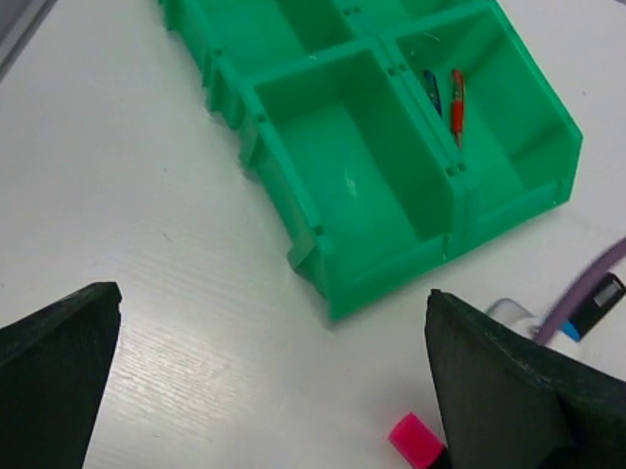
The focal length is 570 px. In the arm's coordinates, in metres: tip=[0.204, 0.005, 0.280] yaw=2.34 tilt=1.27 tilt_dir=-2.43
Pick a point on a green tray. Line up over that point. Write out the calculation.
Green tray: at (313, 22)
Spot straight below the gripper: (205, 399)
Error right in the picture ≈ 0.067 m
Error up in the picture ≈ 0.309 m
Picture right, in the arm's axes = (cos(yaw), sin(yaw)) = (cos(2.34), sin(2.34)) = (-0.696, 0.718)
Picture up, in the arm's axes = (-sin(yaw), cos(yaw)) = (-0.718, -0.696)
Move = error right × picture right + error up × picture up = 0.067 × (-0.696, 0.718) + 0.309 × (-0.718, -0.696) = (-0.268, -0.167) m
New position = tip + move = (0.204, 0.005) + (-0.268, -0.167) = (-0.064, -0.162) m
Distance to move = √((-0.268)² + (-0.167)²) = 0.316 m
Lined up to begin with (within 0.02 m)? 0.316 ≥ 0.02, so no
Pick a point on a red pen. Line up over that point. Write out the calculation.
Red pen: at (456, 74)
Spot straight below the gripper: (205, 399)
Error right in the picture ≈ 0.209 m
Error up in the picture ≈ 0.295 m
Picture right, in the arm's axes = (cos(yaw), sin(yaw)) = (cos(2.34), sin(2.34)) = (-0.696, 0.718)
Picture up, in the arm's axes = (-sin(yaw), cos(yaw)) = (-0.718, -0.696)
Move = error right × picture right + error up × picture up = 0.209 × (-0.696, 0.718) + 0.295 × (-0.718, -0.696) = (-0.357, -0.055) m
New position = tip + move = (0.204, 0.005) + (-0.357, -0.055) = (-0.153, -0.050) m
Distance to move = √((-0.357)² + (-0.055)²) = 0.361 m
Lined up to begin with (within 0.02 m)? 0.361 ≥ 0.02, so no
